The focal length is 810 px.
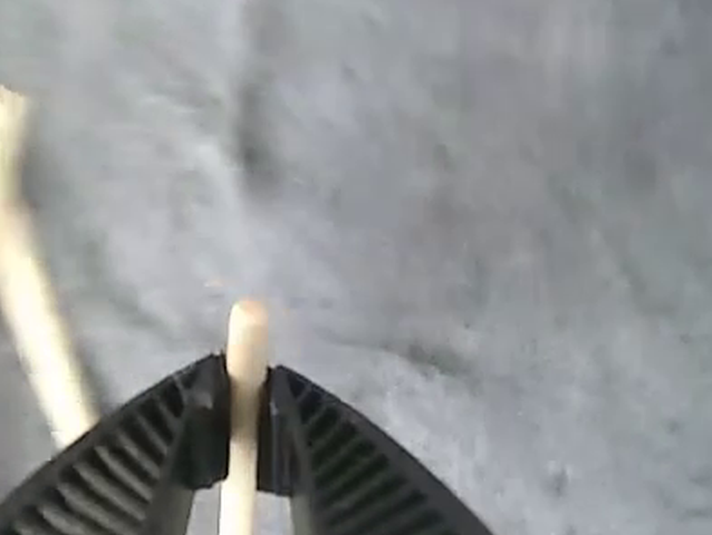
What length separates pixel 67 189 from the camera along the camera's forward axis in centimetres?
18.0

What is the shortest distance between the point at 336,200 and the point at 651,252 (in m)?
0.064

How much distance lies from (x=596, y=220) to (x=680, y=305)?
2.4 centimetres

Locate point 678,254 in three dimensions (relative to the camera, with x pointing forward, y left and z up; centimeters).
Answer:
(16.8, -6.4, 0.3)

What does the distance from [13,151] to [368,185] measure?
0.265 feet

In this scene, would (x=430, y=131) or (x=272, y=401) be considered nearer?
(x=272, y=401)

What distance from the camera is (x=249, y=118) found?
173mm

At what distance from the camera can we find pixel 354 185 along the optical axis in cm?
17.2

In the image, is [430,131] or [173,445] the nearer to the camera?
[173,445]

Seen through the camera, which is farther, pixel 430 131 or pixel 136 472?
pixel 430 131

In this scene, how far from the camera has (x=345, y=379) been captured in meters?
0.179

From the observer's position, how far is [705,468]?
17.3cm

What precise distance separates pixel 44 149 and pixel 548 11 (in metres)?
0.111

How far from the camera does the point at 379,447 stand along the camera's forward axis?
112 millimetres

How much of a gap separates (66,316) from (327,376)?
0.062 m

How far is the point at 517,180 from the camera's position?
0.554 ft

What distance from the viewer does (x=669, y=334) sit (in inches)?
6.71

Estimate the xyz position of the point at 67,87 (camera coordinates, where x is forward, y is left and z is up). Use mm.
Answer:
(177, 64, 40)

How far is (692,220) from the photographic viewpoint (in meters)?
0.167

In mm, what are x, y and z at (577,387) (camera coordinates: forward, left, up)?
(174, -46, -25)

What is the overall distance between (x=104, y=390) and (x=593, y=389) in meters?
0.108
